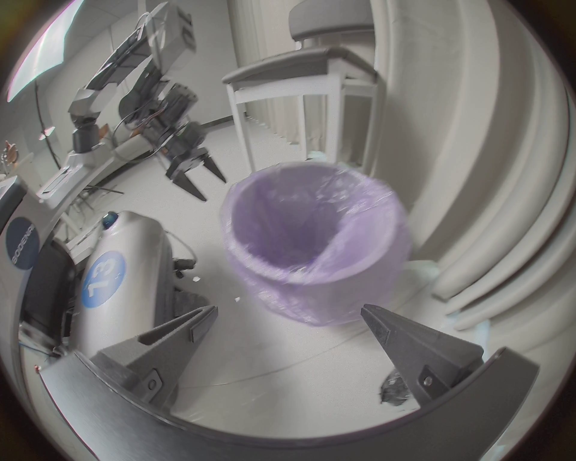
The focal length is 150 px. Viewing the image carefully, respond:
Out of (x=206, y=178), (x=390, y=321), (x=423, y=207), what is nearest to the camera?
(x=390, y=321)

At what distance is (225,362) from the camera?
254mm

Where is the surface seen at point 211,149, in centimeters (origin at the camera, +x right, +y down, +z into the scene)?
(-72.1, -77.2, 128.4)

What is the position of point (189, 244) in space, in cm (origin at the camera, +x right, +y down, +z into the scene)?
(-33.6, 4.5, 47.5)

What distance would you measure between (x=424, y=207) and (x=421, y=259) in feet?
0.438

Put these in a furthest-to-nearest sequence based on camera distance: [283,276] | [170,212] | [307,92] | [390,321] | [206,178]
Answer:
[206,178] → [170,212] → [307,92] → [283,276] → [390,321]

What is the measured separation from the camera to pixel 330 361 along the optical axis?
25.1cm

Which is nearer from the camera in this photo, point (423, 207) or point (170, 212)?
point (423, 207)

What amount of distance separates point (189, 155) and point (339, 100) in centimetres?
30.1

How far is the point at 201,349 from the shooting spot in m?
0.276

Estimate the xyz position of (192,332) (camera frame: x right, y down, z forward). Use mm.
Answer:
(-48, 51, 61)

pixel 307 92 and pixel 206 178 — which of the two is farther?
pixel 206 178

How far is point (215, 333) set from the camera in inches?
11.66

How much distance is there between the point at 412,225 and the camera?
13.25 inches

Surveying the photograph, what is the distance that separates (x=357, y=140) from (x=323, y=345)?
760mm

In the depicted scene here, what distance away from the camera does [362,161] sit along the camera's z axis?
2.192 feet

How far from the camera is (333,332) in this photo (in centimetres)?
29.1

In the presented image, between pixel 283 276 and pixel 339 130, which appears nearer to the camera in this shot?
pixel 283 276

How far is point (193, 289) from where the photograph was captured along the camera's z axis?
1.205ft

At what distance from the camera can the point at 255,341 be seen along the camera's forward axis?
28.3cm

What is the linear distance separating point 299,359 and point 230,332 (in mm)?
158

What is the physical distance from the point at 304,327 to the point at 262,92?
0.563 m

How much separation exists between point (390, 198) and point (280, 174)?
0.592 feet
